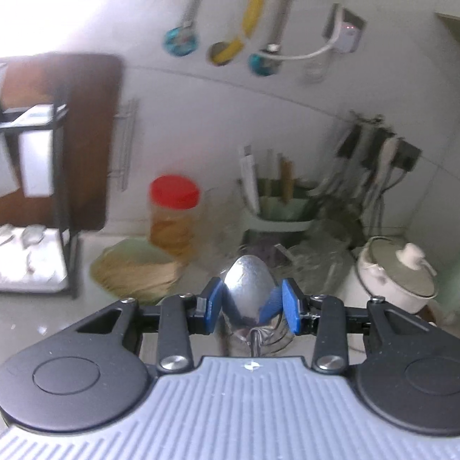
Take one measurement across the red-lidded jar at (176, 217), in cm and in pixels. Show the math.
Real span ≈ 8.5 cm
Opposite edges: (150, 215), (196, 219)
Span in pixels = √((196 − 150)² + (219 − 215)²) = 46 px
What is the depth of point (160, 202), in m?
0.436
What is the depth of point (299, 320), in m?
0.104
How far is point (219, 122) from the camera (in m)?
0.477
